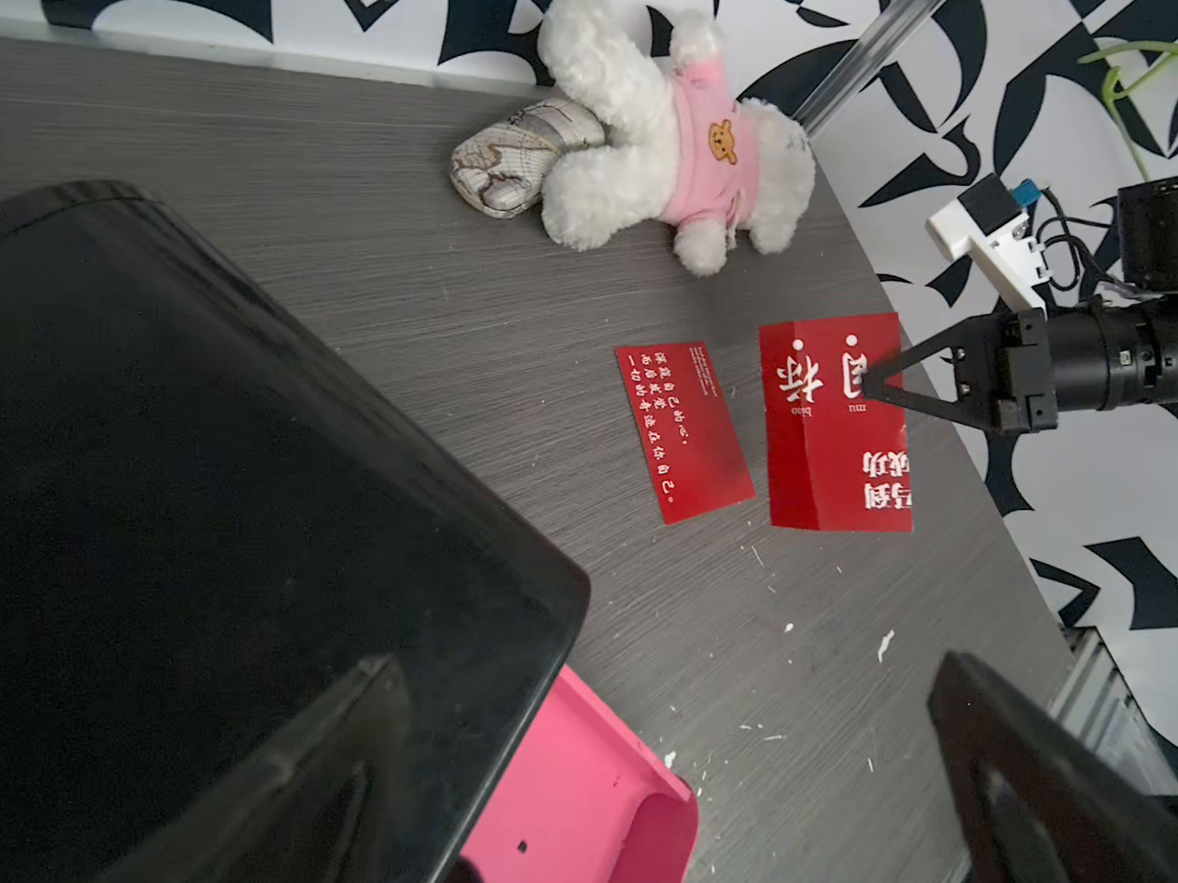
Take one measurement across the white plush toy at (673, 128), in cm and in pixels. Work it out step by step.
Real size ~ 18.7 cm
Edges: (657, 219), (694, 12)
Size in the image = sqrt((694 - 657)**2 + (219 - 12)**2) = 210 px
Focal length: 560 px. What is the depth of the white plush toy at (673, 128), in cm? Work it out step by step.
Distance from the camera = focal length * real size / size in the image = 560 * 18.7 / 210 = 49.9 cm
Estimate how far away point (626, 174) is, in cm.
46.5
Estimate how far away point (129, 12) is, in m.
0.371
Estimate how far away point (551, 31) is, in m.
0.429
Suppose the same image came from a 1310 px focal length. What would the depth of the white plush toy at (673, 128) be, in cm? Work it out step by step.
Distance from the camera = focal length * real size / size in the image = 1310 * 18.7 / 210 = 116.7 cm
